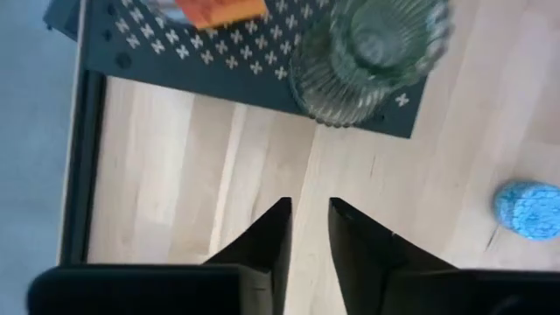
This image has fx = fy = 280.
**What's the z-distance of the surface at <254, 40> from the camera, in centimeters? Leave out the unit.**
17.9

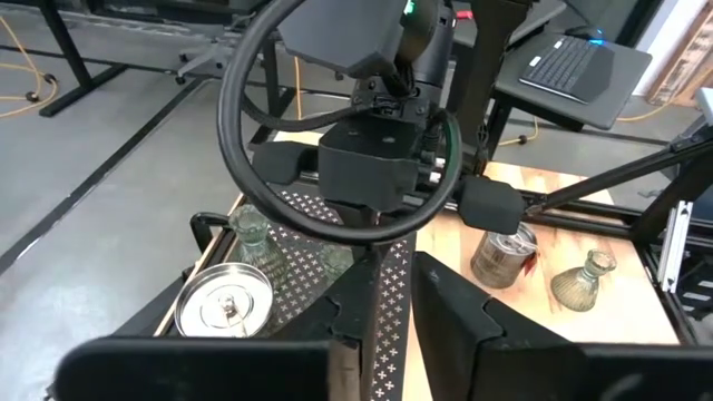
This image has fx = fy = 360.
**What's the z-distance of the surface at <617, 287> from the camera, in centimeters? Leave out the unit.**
59.7

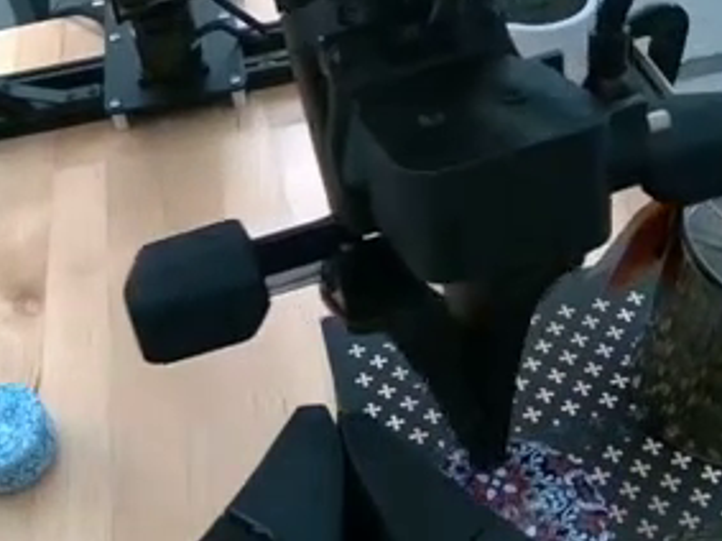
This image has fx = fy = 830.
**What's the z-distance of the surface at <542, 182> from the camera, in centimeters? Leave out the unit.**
18.8

